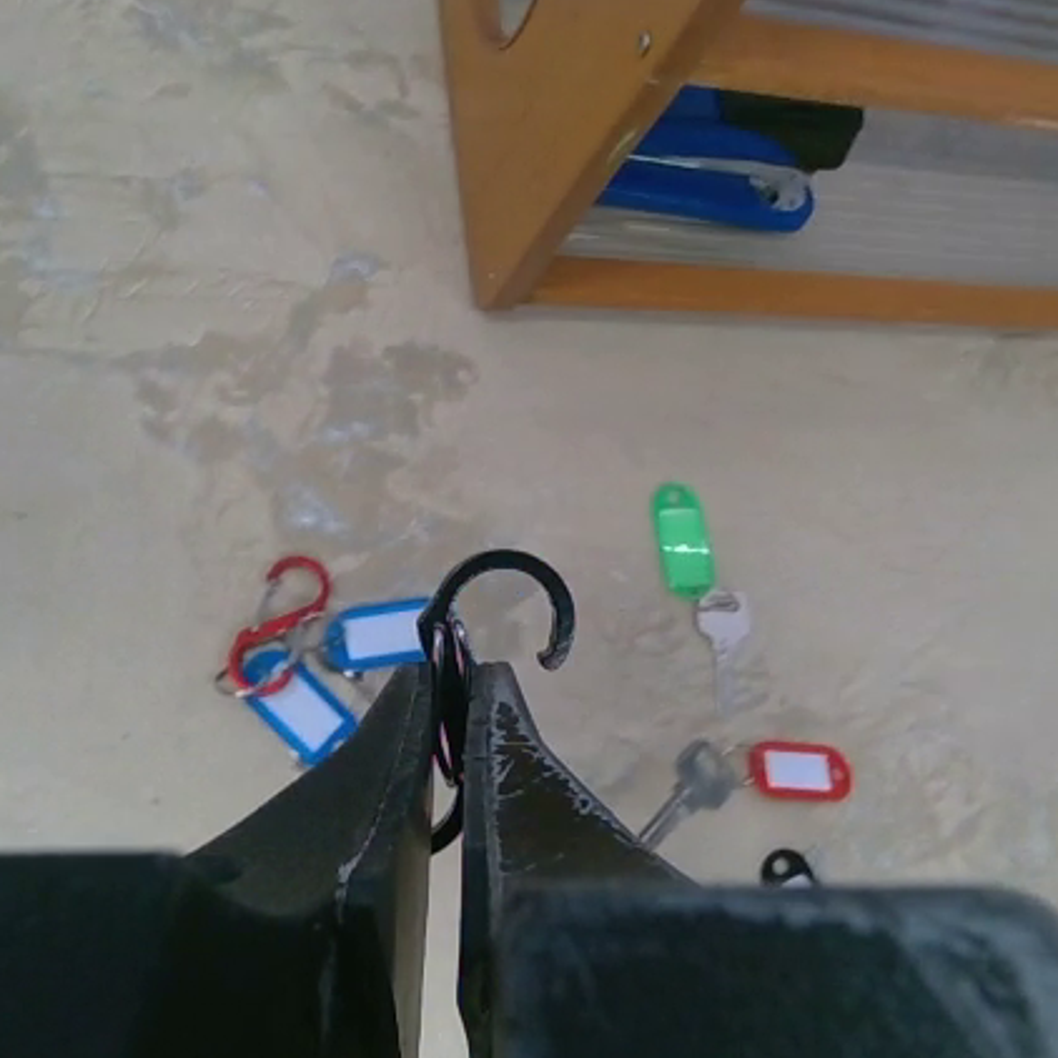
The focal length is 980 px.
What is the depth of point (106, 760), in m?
0.310
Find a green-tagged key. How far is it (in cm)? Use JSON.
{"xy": [680, 517], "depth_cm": 39.8}
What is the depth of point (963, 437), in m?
0.464
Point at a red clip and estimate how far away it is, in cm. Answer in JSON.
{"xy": [267, 625], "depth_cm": 33.1}
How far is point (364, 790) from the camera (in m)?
0.091
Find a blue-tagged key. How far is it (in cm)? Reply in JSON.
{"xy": [374, 635], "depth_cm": 34.5}
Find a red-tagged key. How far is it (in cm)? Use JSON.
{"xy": [785, 768], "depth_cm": 38.3}
